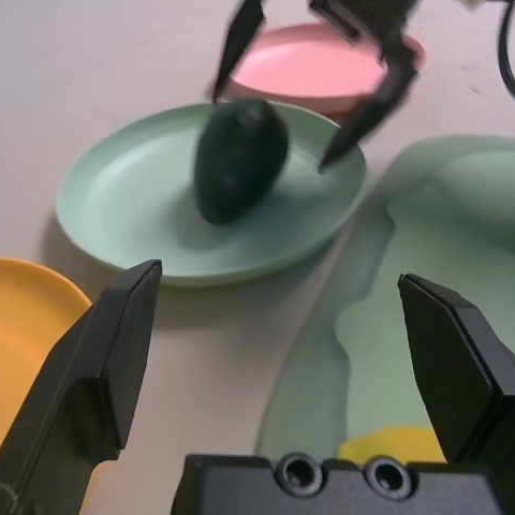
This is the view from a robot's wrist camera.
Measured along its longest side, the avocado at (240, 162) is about 76 mm.
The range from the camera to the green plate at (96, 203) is 276 mm.
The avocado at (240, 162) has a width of 51 mm.
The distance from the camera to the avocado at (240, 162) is 237 mm.
